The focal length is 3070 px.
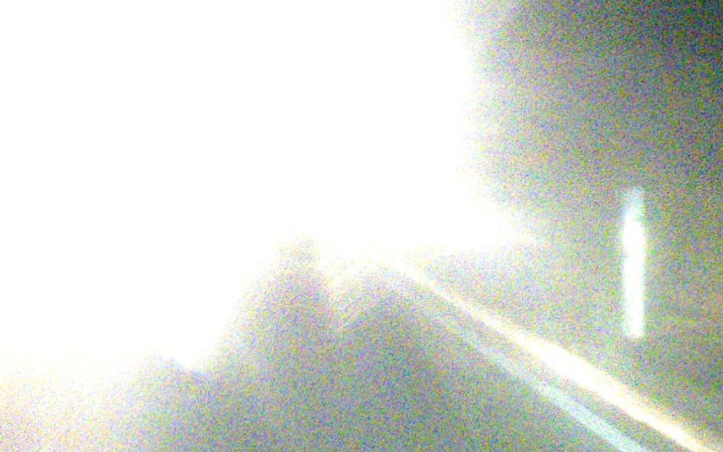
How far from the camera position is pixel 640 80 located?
145ft

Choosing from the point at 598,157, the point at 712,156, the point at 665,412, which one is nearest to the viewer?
the point at 665,412

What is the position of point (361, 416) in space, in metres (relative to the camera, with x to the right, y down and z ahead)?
(0.00, 0.98, 15.98)

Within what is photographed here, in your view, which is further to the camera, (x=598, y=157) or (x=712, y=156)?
(x=598, y=157)

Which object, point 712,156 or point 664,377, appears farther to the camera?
point 712,156

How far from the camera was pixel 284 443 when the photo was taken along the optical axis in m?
14.6

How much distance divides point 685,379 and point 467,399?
1.34 m

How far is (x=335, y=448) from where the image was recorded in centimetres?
1456

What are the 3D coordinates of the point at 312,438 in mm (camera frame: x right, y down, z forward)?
(-234, 1010, 14705)

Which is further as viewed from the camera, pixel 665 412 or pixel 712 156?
pixel 712 156

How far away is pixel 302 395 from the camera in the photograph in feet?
55.0

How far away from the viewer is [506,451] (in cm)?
1424

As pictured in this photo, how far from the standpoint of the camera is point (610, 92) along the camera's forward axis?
159 feet

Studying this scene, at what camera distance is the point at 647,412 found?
1532 centimetres

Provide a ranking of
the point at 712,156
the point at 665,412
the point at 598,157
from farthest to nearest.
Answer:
the point at 598,157 > the point at 712,156 > the point at 665,412

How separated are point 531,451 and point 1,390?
3946mm

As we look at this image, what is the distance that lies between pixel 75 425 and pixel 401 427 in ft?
5.34

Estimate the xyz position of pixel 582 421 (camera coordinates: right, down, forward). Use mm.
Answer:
(1129, 989, 15723)

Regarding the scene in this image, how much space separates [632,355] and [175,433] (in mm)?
4289

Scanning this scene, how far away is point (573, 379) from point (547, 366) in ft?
2.90

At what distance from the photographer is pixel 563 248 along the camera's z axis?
3230 cm

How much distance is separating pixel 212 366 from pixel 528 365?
227 cm

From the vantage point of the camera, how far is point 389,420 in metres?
15.8
